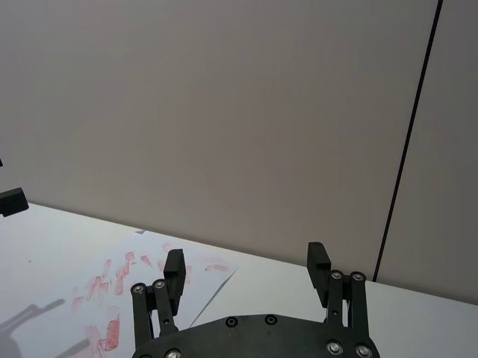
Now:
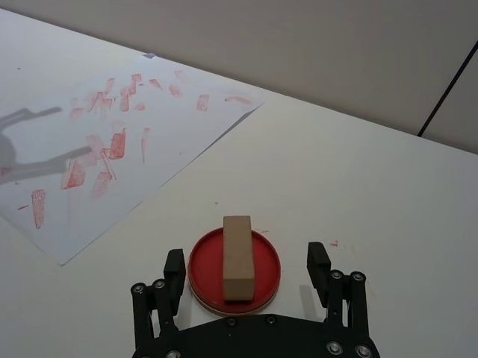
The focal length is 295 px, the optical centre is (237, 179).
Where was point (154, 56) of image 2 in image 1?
[144, 231]
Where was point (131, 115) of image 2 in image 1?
[124, 298]
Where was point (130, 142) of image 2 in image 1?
[123, 329]
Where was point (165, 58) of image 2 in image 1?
[154, 231]
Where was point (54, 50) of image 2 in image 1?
[60, 237]
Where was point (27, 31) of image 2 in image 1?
[39, 221]
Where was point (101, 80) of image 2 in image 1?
[100, 263]
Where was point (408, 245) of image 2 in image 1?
out of view
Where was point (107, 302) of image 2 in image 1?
out of view
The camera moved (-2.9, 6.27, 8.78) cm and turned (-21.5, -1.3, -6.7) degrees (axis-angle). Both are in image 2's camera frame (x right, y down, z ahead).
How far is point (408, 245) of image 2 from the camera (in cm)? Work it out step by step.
In image 1: out of view, so can't triangulate
Depth ≈ 25.4 cm
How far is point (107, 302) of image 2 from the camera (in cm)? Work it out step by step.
In image 1: out of view, so can't triangulate
Depth ≈ 19.5 cm
